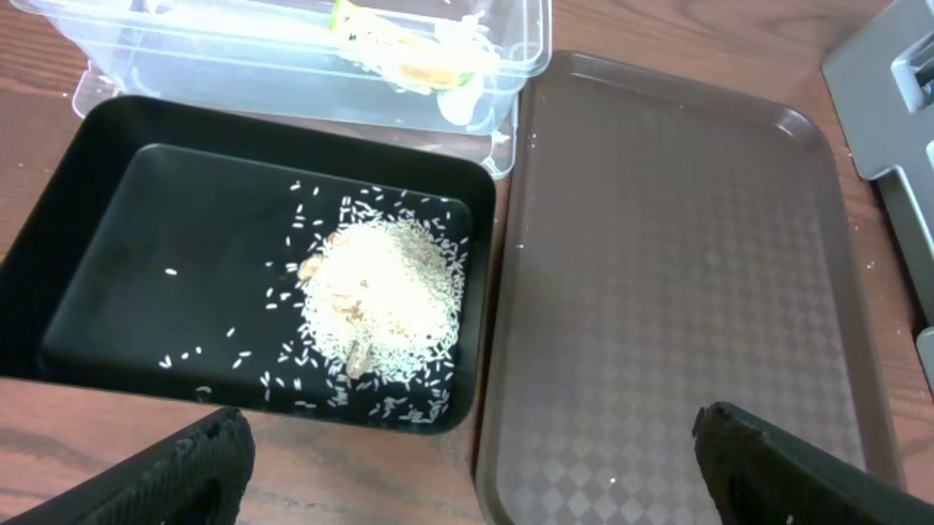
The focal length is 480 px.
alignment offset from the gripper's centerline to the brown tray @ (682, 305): right: 16.4 cm and down: 11.8 cm
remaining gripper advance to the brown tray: 24.4 cm
